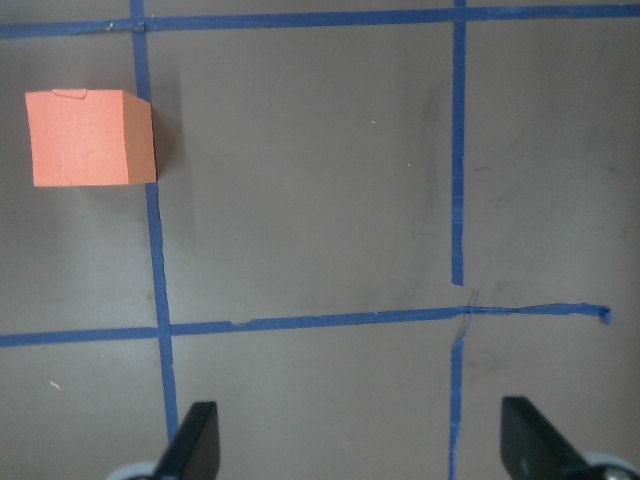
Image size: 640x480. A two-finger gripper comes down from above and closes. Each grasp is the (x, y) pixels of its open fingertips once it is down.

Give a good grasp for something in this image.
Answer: [[93, 84], [102, 195]]

